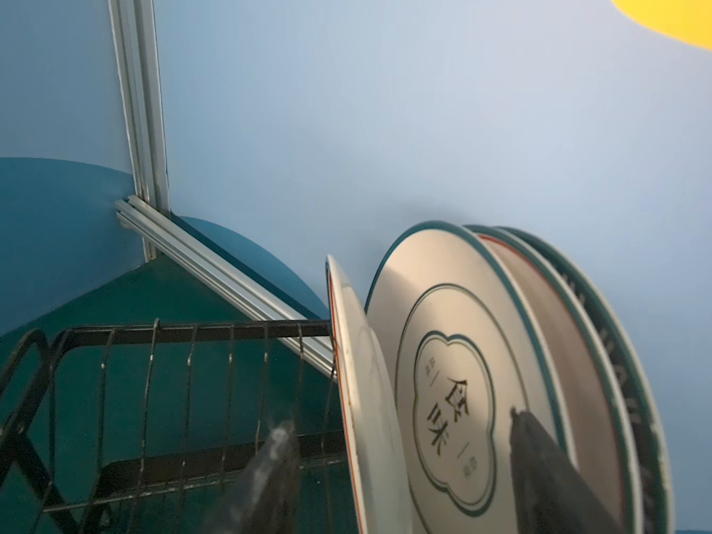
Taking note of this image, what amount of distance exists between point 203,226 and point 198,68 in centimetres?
22.8

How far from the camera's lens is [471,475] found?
0.594ft

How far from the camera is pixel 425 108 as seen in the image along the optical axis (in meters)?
0.314

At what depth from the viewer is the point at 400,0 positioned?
0.935 ft

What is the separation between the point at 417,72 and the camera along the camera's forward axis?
0.997ft

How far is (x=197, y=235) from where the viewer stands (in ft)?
2.032

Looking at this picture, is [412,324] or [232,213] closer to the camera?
[412,324]

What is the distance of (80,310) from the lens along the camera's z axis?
558 mm

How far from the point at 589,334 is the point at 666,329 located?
231 mm

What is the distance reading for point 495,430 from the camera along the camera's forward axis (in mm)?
165

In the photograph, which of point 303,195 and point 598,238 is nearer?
point 598,238

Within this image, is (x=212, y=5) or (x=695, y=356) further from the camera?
(x=212, y=5)

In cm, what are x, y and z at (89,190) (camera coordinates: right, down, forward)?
(-37.2, -10.5, 54.5)

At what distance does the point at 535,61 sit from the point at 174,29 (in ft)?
1.419

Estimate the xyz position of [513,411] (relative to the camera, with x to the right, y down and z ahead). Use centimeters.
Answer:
(6.7, 5.6, 15.1)

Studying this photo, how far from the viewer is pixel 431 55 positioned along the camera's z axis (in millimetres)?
291

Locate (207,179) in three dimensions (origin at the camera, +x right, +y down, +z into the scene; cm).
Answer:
(-21.3, -12.3, 54.2)

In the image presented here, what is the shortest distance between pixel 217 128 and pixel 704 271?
1.753 feet

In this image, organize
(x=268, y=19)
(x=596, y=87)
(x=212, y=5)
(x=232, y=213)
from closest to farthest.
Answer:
(x=596, y=87) → (x=268, y=19) → (x=212, y=5) → (x=232, y=213)

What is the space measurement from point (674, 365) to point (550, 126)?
0.729 feet

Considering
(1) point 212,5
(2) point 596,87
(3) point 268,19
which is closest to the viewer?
(2) point 596,87

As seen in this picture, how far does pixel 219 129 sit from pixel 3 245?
0.288 m

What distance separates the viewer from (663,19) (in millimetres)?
198
